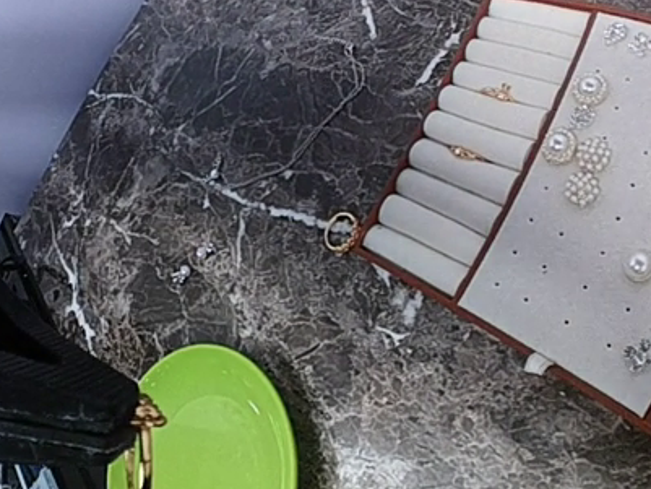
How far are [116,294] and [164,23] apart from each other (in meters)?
0.286

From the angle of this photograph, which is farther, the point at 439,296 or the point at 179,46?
the point at 179,46

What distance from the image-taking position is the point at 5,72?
21.47 inches

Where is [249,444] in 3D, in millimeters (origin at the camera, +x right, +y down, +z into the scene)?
(-38, 106, 281)

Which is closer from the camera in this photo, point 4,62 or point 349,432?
point 349,432

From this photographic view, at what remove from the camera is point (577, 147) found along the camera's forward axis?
21.0 cm

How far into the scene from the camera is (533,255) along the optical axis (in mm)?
209

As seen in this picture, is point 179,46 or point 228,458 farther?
point 179,46

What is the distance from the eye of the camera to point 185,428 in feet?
1.018

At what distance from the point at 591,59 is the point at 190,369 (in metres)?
0.265

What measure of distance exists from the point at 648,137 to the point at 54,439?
219 millimetres

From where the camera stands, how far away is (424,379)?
0.244 m

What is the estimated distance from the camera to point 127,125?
0.487 m

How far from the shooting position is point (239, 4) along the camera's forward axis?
17.39 inches

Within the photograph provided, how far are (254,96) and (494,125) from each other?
0.201 metres

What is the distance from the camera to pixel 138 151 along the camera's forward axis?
459 mm

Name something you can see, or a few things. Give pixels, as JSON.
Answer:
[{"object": "hoop", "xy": [143, 457]}, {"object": "ring", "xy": [341, 233]}]

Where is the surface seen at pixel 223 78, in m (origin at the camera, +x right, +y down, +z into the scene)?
(-0.078, -0.130, 0.417)
